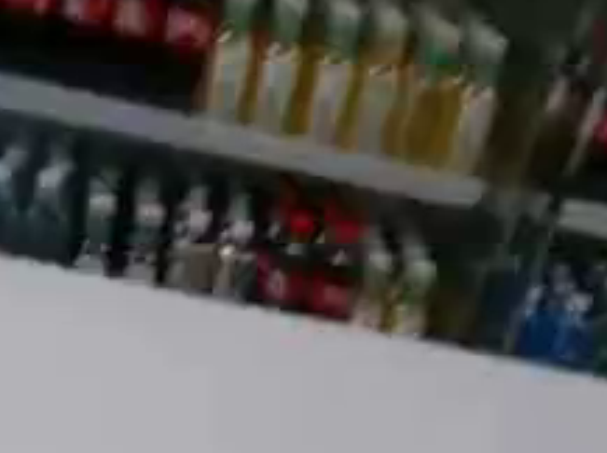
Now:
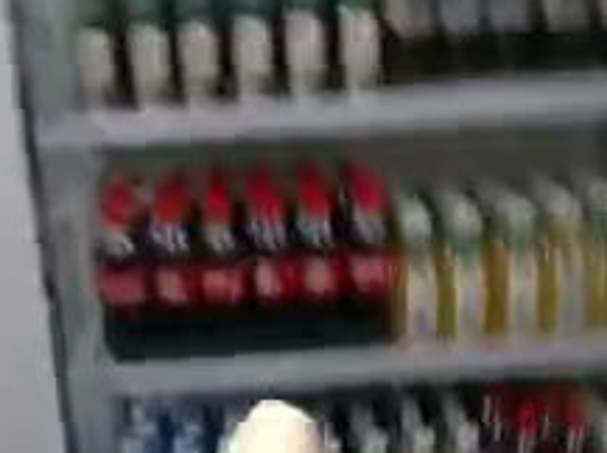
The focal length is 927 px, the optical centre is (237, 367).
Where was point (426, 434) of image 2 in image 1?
[204, 213]
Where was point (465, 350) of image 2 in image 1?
[260, 139]
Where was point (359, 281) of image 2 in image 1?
[171, 33]
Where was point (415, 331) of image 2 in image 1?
[215, 105]
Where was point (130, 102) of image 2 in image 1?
out of view
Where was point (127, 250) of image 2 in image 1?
out of view
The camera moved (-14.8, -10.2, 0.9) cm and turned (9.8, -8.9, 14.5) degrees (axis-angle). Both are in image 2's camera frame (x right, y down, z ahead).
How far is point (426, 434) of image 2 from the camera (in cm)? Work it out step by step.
In image 1: (204, 213)
Lens distortion: small
Without the rotation = (204, 213) rotated by (-9.8, 8.9, -14.5) degrees = (329, 366)
Disparity in x = 329 - 426 = -97 px
Pixels from centre = 329 - 237 = 92 px
Depth = (focal length * move right - pixels from centre * move ahead) / disparity = (927 * (-14.8) - 92 * 0.9) / (-97) = (-13719.6 - 82.8) / (-97) = -13802.4 / (-97) = 142.3 cm
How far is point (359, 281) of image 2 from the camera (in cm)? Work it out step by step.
In image 1: (171, 33)
Lens distortion: small
Without the rotation = (171, 33) rotated by (-9.8, 8.9, -14.5) degrees = (256, 211)
Disparity in x = 256 - 359 = -103 px
Pixels from centre = 256 - 237 = 19 px
Depth = (focal length * move right - pixels from centre * move ahead) / disparity = (927 * (-14.8) - 19 * 0.9) / (-103) = (-13719.6 - 17.1) / (-103) = -13736.7 / (-103) = 133.4 cm
